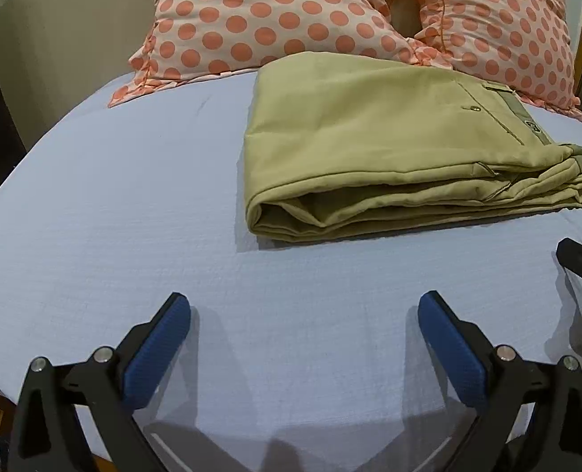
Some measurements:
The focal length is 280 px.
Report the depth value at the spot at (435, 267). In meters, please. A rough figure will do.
0.13 meters from the camera.
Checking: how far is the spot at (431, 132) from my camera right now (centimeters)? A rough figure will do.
It's roughly 17 centimeters from the lens.
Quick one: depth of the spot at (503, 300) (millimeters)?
Looks like 108 millimeters.
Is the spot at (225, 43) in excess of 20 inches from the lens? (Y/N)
N
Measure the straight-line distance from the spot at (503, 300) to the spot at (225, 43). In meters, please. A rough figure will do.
They're about 0.40 meters apart.
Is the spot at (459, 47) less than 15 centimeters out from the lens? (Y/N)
N
